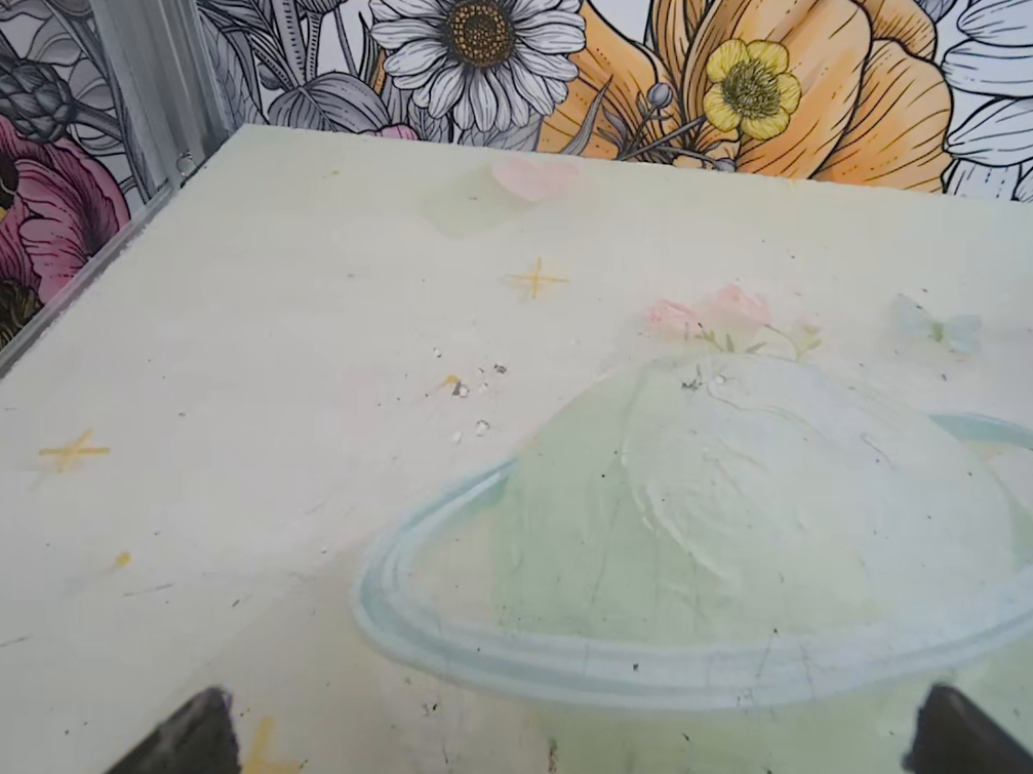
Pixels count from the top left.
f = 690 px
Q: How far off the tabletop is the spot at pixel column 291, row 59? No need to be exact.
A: 3 centimeters
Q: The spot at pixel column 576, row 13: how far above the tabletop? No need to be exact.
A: 7 centimeters
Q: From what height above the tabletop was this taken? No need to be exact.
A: 20 centimeters
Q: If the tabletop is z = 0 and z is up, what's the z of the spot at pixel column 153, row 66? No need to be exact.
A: 3 centimeters
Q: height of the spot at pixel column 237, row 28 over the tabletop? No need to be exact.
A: 5 centimeters
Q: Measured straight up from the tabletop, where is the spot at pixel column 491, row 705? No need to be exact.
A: 0 centimeters
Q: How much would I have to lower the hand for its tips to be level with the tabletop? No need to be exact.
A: 10 centimeters
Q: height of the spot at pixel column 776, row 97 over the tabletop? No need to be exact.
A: 4 centimeters
